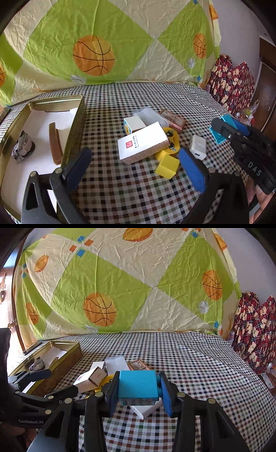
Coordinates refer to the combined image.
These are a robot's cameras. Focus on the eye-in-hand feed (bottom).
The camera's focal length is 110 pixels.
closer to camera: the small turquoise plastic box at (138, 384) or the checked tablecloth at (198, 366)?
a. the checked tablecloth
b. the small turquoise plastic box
b
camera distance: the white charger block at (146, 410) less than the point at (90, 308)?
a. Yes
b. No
a
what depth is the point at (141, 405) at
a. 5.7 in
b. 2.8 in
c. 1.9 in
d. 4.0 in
d
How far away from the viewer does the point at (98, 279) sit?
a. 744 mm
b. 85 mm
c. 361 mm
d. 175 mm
c
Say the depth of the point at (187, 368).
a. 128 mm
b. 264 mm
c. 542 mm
b
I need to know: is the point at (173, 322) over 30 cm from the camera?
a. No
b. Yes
b
